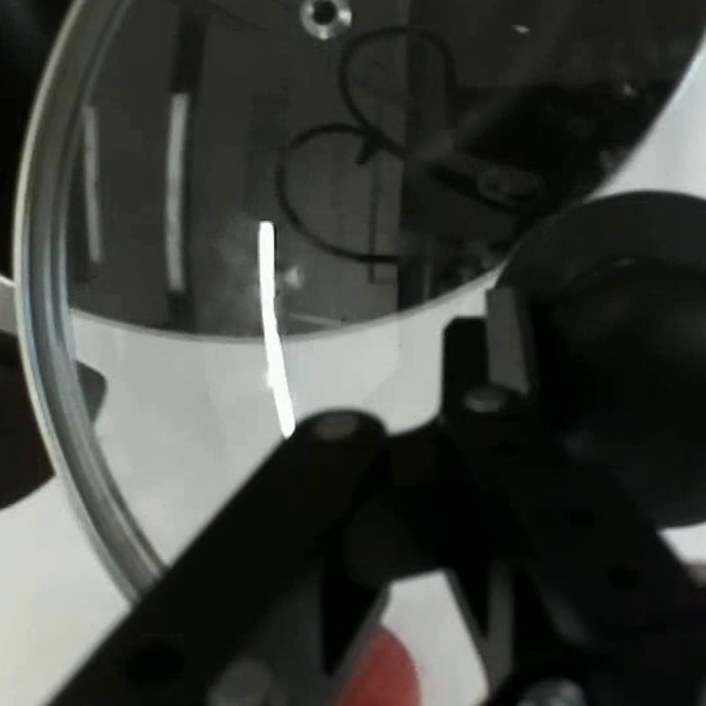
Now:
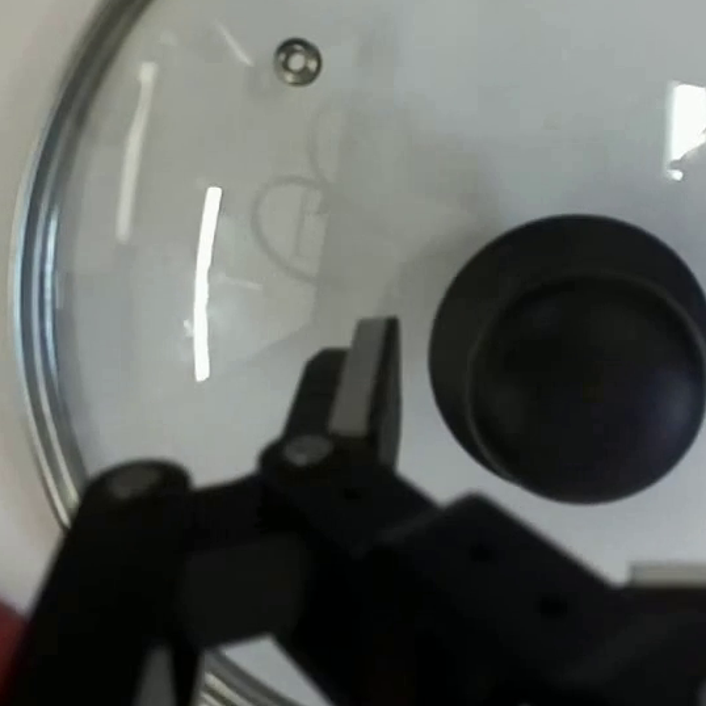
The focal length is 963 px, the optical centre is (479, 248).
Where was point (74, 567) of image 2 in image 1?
on the gripper
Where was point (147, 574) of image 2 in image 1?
on the gripper
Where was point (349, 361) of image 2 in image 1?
on the gripper
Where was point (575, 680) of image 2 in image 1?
on the gripper
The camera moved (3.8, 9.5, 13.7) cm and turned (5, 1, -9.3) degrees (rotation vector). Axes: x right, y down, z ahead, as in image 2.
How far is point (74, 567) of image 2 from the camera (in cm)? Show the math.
Same point in image 1: it moves with the camera, so can't triangulate
Estimated depth: about 9.5 cm
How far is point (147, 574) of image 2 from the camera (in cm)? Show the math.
Same point in image 1: it moves with the camera, so can't triangulate
Estimated depth: about 9.3 cm
